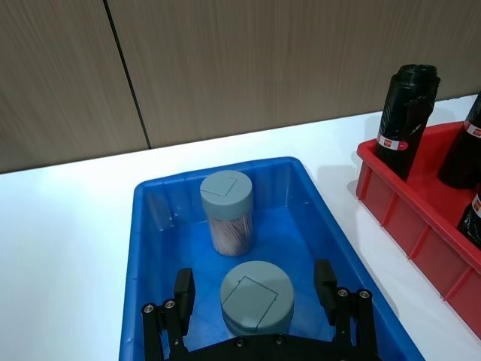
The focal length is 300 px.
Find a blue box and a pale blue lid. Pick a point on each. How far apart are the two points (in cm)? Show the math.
Blue box: at (297, 232), depth ≈ 32.8 cm
Pale blue lid: at (226, 191), depth ≈ 26.7 cm
Difference across the image ≈ 9.0 cm
Depth difference = 32.8 - 26.7 = 6.1 cm
Straight-line distance = √(difference across the image² + depth difference²) = √(9.0² + 6.1²) = 10.9 cm
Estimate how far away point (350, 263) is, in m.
0.221
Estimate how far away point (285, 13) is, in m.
0.408
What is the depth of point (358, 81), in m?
0.502
